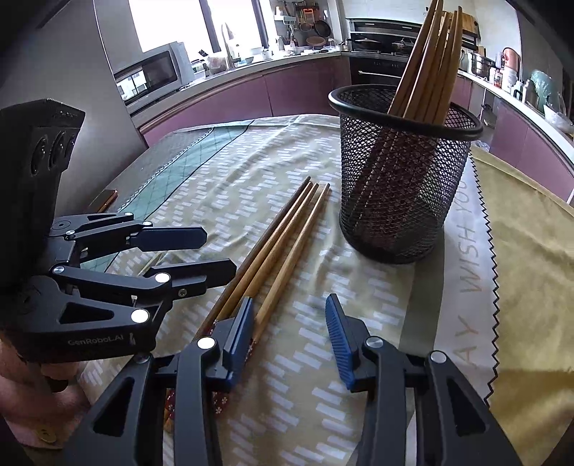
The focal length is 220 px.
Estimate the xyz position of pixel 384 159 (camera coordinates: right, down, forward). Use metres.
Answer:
(0.045, -0.041, 0.090)

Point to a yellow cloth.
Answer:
(530, 258)

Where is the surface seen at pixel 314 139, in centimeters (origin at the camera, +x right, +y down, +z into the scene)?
(3.5, -14.5, 26.6)

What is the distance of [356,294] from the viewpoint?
0.429 ft

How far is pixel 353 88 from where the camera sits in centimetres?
11.3

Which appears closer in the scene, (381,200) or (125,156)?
(381,200)

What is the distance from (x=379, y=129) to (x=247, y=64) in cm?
188.6

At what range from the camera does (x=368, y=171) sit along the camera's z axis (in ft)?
0.337

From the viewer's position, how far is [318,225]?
0.171 meters

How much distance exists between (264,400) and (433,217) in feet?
0.462

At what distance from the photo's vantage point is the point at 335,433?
82 millimetres

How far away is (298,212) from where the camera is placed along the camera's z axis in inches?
6.96

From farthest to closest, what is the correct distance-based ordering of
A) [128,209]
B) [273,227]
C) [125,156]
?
[125,156]
[128,209]
[273,227]

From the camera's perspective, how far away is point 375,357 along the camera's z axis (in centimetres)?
7.1

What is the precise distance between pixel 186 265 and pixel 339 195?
5.50 inches

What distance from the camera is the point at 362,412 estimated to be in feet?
0.284

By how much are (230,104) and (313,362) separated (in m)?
1.022

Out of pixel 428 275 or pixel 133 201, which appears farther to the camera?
pixel 133 201
